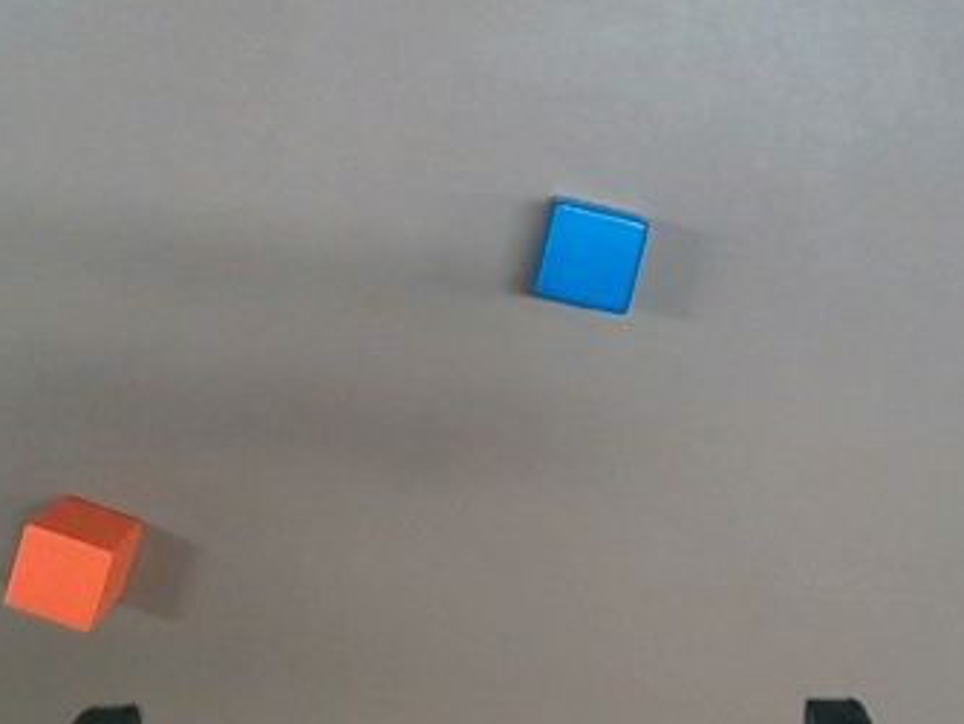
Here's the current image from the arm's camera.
In the image, the orange-red cube at pixel [76, 552] is, relative to the blue block at pixel [596, 243], on the left.
Considering only the image's vertical axis, the way the blue block at pixel [596, 243] lies from the orange-red cube at pixel [76, 552] is up.
